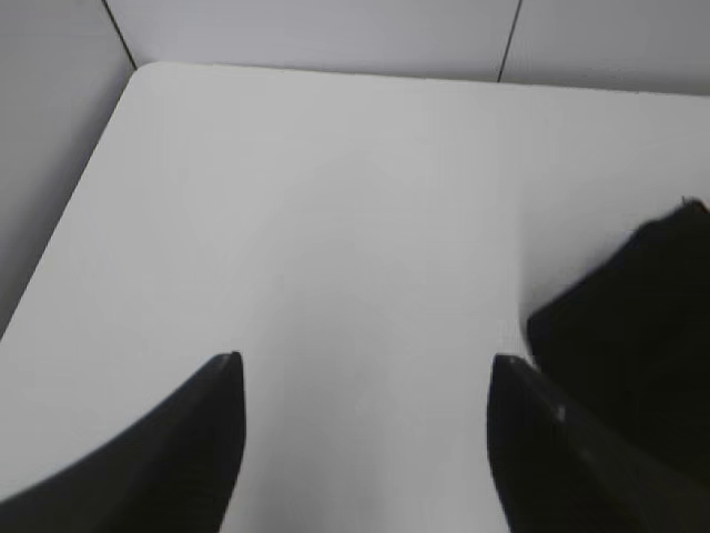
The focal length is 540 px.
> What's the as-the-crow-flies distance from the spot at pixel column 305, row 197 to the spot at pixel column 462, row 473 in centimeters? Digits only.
23.0
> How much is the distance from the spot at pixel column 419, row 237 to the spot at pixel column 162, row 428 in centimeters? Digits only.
34.1
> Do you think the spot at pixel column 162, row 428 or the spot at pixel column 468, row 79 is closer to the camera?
spot at pixel column 162, row 428
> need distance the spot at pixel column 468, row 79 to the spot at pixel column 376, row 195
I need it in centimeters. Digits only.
16.9
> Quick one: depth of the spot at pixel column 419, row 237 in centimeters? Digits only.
41.6
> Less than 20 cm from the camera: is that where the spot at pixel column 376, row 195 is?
Nope.
